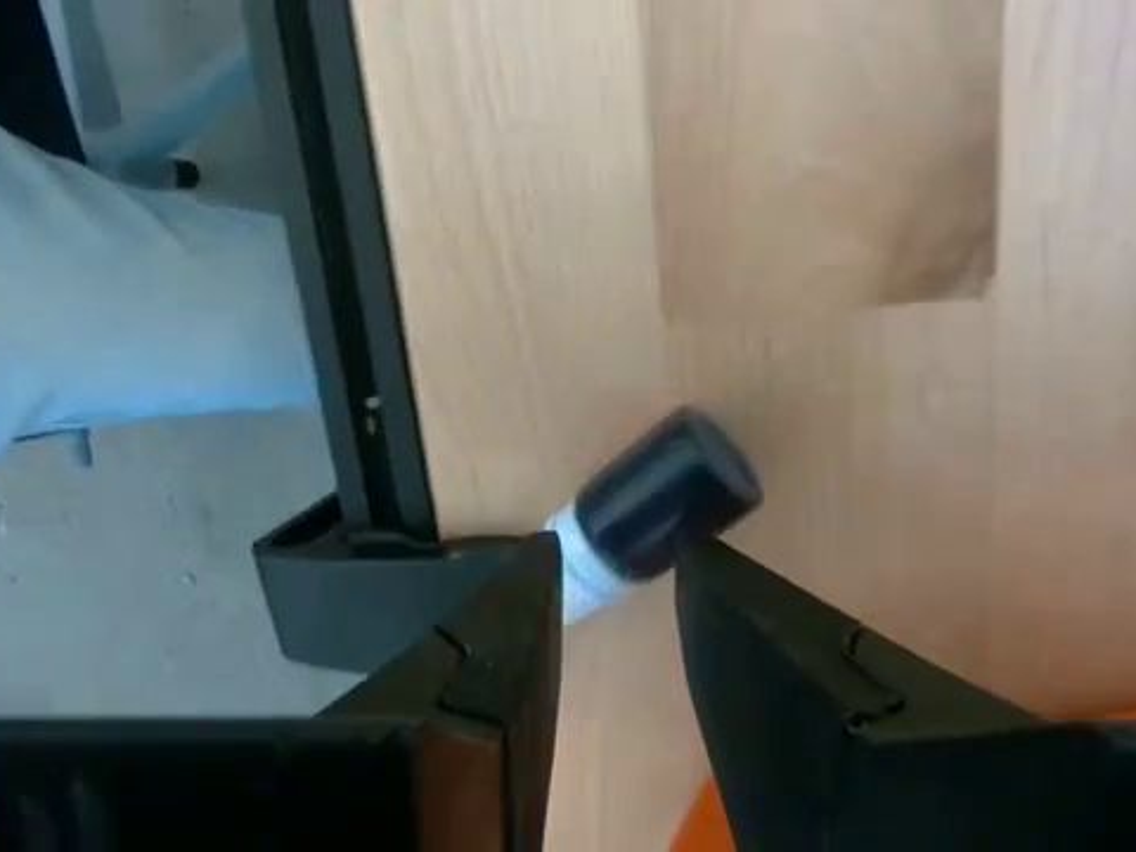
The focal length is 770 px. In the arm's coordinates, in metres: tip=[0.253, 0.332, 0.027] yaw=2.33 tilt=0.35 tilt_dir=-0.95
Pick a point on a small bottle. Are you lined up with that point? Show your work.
Small bottle: at (675, 488)
Going straight down, the gripper lands at: (618, 550)
Offset right in the picture ≈ 0.008 m
Offset up in the picture ≈ 0.010 m
Picture right, in the arm's axes = (cos(yaw), sin(yaw)) = (cos(2.33), sin(2.33)) = (-0.688, 0.725)
Picture up, in the arm's axes = (-sin(yaw), cos(yaw)) = (-0.725, -0.688)
Move = offset right · picture right + offset up · picture up = 0.008 · (-0.688, 0.725) + 0.010 · (-0.725, -0.688) = (-0.013, -0.001) m
Target = tip + move = (0.253, 0.332) + (-0.013, -0.001) = (0.240, 0.331) m
Length of the move = √((-0.013)² + (-0.001)²) = 0.013 m
Lined up (within 0.02 m)? 0.013 < 0.02, so yes
